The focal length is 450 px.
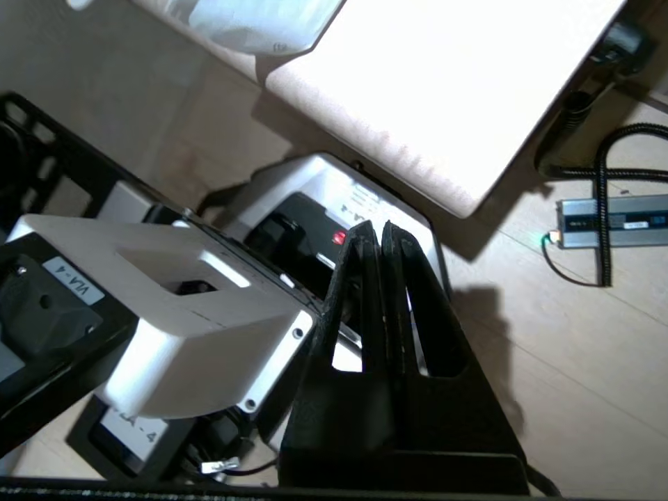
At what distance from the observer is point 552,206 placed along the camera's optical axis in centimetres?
100.0

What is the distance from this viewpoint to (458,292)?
106.6 centimetres

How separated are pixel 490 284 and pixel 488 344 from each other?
0.467 feet

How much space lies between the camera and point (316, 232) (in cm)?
80.6

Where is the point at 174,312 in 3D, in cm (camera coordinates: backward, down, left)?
(-29.6, 4.0, 10.5)

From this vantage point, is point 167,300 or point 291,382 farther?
point 291,382

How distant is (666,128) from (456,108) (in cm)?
89.4

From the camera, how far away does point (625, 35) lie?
11.99 inches

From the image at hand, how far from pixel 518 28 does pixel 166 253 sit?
32.2 cm

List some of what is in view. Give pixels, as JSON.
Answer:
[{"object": "coiled cable", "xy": [604, 223]}]

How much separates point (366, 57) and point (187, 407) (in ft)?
0.96

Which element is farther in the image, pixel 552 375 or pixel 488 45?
pixel 552 375

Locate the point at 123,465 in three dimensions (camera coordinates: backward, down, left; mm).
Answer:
(-497, 239, 234)

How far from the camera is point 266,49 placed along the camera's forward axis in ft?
1.08

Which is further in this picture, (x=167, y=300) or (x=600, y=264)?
(x=600, y=264)

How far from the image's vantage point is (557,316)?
1012 mm

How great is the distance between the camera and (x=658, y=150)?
3.062 ft

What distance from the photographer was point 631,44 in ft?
1.01
